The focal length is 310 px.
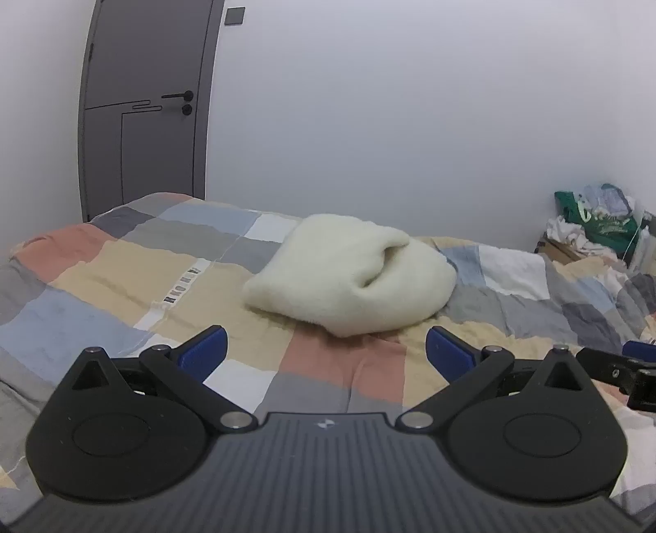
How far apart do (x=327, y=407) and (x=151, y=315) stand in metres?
0.31

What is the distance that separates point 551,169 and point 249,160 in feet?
4.87

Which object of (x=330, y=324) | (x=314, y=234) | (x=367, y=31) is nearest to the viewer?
(x=330, y=324)

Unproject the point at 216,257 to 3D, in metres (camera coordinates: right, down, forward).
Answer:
(-0.240, -0.003, 0.648)

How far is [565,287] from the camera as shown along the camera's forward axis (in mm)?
657

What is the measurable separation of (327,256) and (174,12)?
160.7cm

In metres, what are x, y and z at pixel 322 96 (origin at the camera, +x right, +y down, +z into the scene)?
(-0.018, -0.720, 1.242)

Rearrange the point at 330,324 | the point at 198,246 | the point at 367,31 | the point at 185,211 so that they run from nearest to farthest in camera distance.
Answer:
the point at 330,324
the point at 198,246
the point at 185,211
the point at 367,31

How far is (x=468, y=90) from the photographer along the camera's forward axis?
3.658 ft

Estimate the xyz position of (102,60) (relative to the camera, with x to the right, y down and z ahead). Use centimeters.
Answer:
(-137.6, -122.2, 122.3)

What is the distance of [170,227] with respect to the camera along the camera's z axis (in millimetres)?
749

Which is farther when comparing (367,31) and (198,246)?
(367,31)

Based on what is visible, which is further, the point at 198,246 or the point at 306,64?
the point at 306,64

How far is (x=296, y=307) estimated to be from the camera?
0.45 metres

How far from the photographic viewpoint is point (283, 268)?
19.25 inches

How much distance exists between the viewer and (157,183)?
1.50 meters

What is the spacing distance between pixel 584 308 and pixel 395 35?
1.26 meters

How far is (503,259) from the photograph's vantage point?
2.454ft

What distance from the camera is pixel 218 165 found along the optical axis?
1.45 metres

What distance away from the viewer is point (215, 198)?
152.3 centimetres

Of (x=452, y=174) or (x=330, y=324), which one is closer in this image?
(x=330, y=324)

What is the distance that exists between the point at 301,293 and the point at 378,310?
12.1 centimetres

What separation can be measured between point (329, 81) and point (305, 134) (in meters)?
0.27
